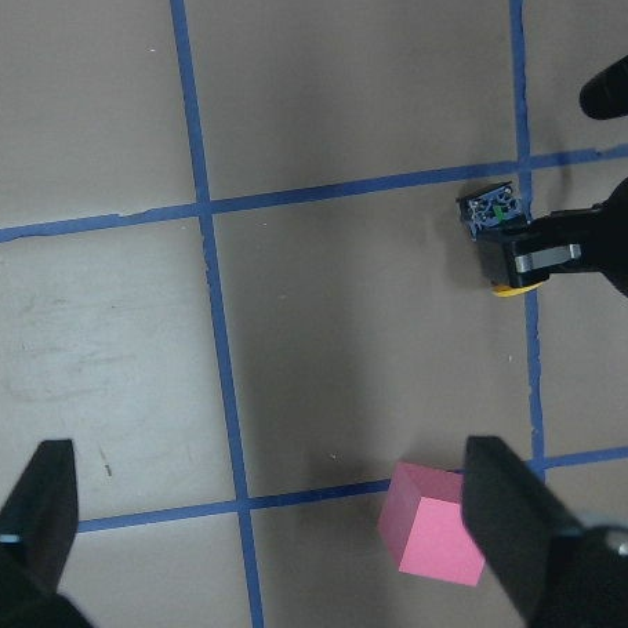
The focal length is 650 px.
Figure out whether the pink cube @ (x=429, y=544) lies left or right of the hand. -> Right.
In the camera on the hand, the pink cube @ (x=429, y=544) is how much up or down from the gripper center line? Give it in centimetres. -> Down: 19.9 cm.
What advance is still needed to bring the fingertips level with the pink cube @ (x=429, y=544)? Give it in centimetres. -> 27.0 cm.
